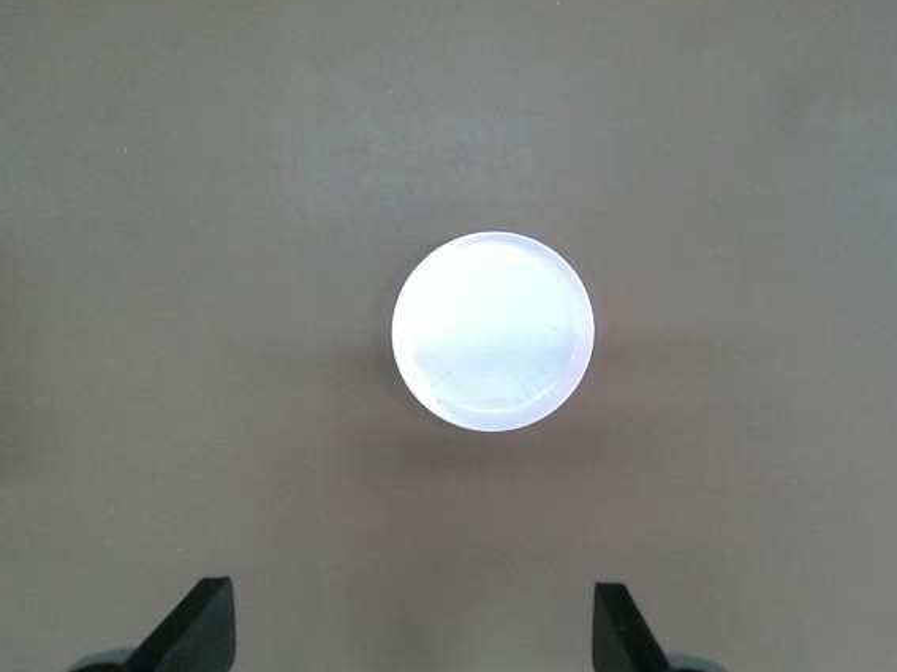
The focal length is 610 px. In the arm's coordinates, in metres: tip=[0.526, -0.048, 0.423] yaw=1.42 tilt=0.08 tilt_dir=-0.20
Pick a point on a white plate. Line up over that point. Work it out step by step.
White plate: at (492, 320)
Going straight down, the gripper lands at: (445, 350)
Error right in the image ≈ 0.045 m
Error up in the image ≈ 0.029 m
Image right, in the arm's axes = (cos(yaw), sin(yaw)) = (cos(1.42), sin(1.42)) = (0.150, 0.989)
Image up, in the arm's axes = (-sin(yaw), cos(yaw)) = (-0.989, 0.150)
Move = error right * image right + error up * image up = 0.045 * (0.150, 0.989) + 0.029 * (-0.989, 0.150) = (-0.022, 0.049) m
Goal = tip + move = (0.526, -0.048) + (-0.022, 0.049) = (0.504, 0.001) m
Distance to move = sqrt((-0.022)^2 + 0.049^2) = 0.054 m
Lined up before moving (within 0.02 m)? 0.054 >= 0.02, so no
